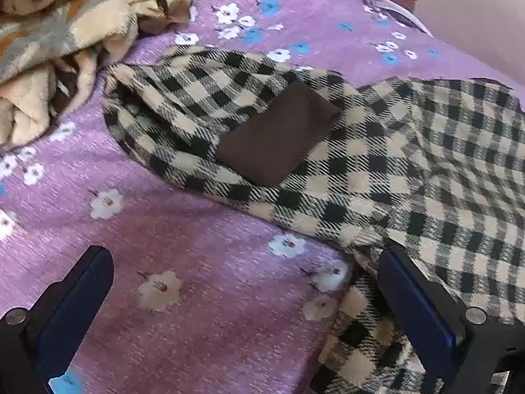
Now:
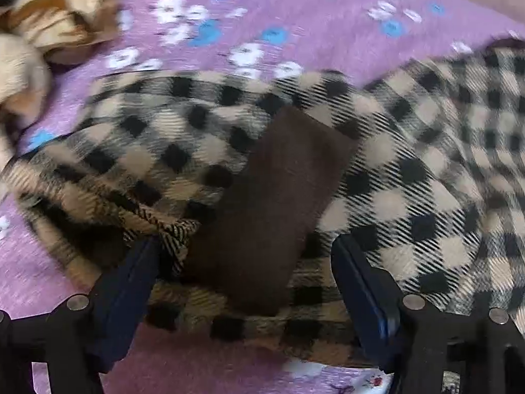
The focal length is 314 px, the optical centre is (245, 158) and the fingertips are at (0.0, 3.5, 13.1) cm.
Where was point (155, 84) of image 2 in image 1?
[215, 54]
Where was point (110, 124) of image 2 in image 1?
[183, 68]
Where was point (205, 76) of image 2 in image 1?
[250, 56]
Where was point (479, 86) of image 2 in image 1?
[442, 100]
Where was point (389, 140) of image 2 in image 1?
[362, 110]
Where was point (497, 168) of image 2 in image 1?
[449, 159]
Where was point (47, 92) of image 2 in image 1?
[131, 46]
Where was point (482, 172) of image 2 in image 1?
[434, 158]
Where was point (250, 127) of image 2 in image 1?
[274, 86]
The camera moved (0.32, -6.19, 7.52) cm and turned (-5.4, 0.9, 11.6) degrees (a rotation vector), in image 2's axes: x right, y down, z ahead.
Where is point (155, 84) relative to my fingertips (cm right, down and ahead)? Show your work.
Match in image 1: (215, 54)
Lens distortion: small
Without the rotation = (215, 54) rotated by (5.4, -0.9, -11.6) degrees = (185, 29)
Disparity in y = 29 - 84 = -55 px
Pixels from centre = 29 - 158 = -129 px
Depth = (focal length * move down - pixels from centre * move ahead) / disparity = (314 * (-6.19) - (-129) * 7.52) / (-55) = (-1943.66 - (-970.08)) / (-55) = -973.58 / (-55) = 17.7 cm
Right of the camera ≈ -5.3 cm
Down from the camera ≈ -4.4 cm
From the fingertips = (right, down, depth) - fingertips = (-5.3, -4.4, 17.7) - (0.0, 3.5, 13.1) = (-5.3, -7.9, 4.6) cm
Between the fingers? no
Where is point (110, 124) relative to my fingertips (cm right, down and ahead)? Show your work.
Match in image 1: (183, 68)
Lens distortion: small
Without the rotation = (183, 68) rotated by (5.4, -0.9, -11.6) degrees = (155, 50)
Disparity in y = 50 - 124 = -74 px
Pixels from centre = 50 - 158 = -108 px
Depth = (focal length * move down - pixels from centre * move ahead) / disparity = (314 * (-6.19) - (-108) * 7.52) / (-74) = (-1943.66 - (-812.16)) / (-74) = -1131.5 / (-74) = 15.3 cm
Right of the camera ≈ -7.1 cm
Down from the camera ≈ -1.8 cm
From the fingertips = (right, down, depth) - fingertips = (-7.1, -1.8, 15.3) - (0.0, 3.5, 13.1) = (-7.1, -5.3, 2.2) cm
Between the fingers? no
